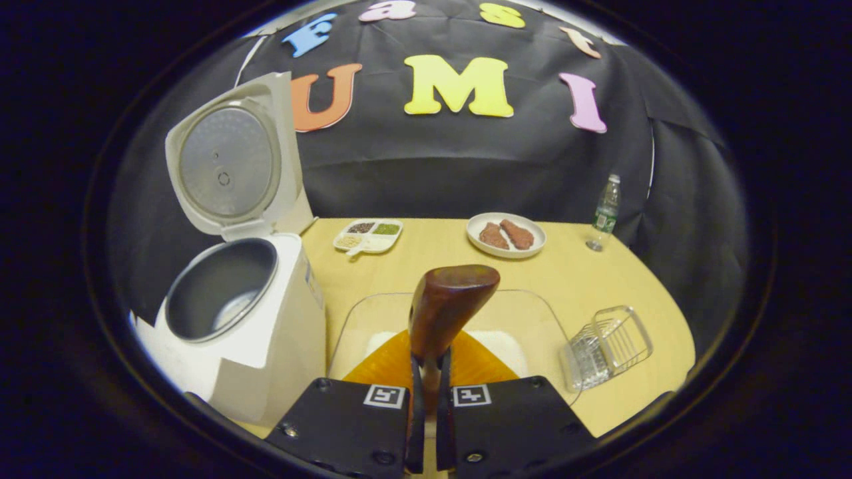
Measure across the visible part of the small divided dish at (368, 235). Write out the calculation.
Actual size ≈ 17.6 cm
Edges: (334, 238), (401, 233)
Size in pixels = √((401 - 334)² + (238 - 233)²) = 67 px
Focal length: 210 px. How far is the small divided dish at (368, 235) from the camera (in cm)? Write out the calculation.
Distance from the camera = focal length · actual size / size in pixels = 210 · 17.6 / 67 = 55.2 cm
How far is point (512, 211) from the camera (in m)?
0.699
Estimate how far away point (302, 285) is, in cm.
20.7
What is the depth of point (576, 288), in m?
0.333
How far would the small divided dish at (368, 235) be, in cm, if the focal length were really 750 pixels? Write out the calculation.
Distance from the camera = focal length · actual size / size in pixels = 750 · 17.6 / 67 = 197.0 cm
